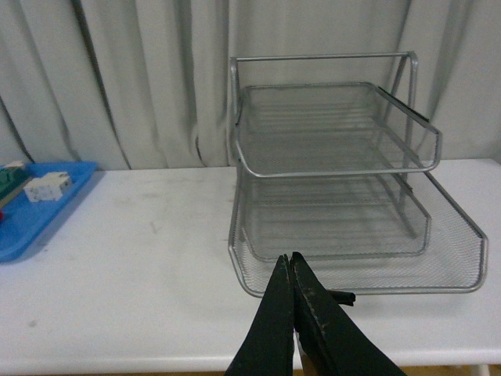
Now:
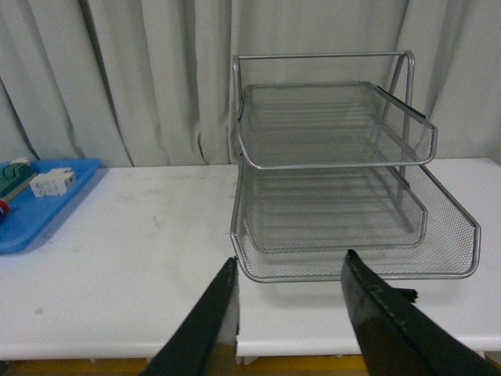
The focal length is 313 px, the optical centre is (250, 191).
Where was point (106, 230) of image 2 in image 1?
[102, 237]
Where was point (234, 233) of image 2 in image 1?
[232, 246]
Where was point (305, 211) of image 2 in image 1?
[305, 216]
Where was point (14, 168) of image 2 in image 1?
[8, 173]
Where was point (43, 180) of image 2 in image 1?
[38, 185]
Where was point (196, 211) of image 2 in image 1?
[194, 217]
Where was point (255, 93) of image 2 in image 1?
[254, 94]
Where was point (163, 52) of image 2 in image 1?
[159, 54]
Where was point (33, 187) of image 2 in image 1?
[27, 192]
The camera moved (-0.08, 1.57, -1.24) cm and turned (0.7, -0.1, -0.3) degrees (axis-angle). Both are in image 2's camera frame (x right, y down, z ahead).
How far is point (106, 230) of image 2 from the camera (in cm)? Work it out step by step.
In image 1: (102, 237)
Lens distortion: small
Corrected for the turn = (102, 237) rotated by (-0.7, 0.1, 0.3) degrees = (102, 240)
Disparity in y = 240 − 230 = 10 px
Pixels from centre = 240 − 191 = 49 px
Depth = (focal length × move down − pixels from centre × move ahead) ÷ disparity = (313 × 1.57 − 49 × (-1.24)) ÷ 10 = (491.41 − (-60.76)) ÷ 10 = 552.17 ÷ 10 = 55.2 cm
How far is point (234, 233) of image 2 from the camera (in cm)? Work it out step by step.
In image 1: (232, 246)
Lens distortion: small
Corrected for the turn = (232, 246) rotated by (-0.7, 0.1, 0.3) degrees = (232, 250)
Disparity in y = 250 − 233 = 17 px
Pixels from centre = 250 − 191 = 59 px
Depth = (focal length × move down − pixels from centre × move ahead) ÷ disparity = (313 × 1.57 − 59 × (-1.24)) ÷ 17 = (491.41 − (-73.16)) ÷ 17 = 564.57 ÷ 17 = 33.2 cm
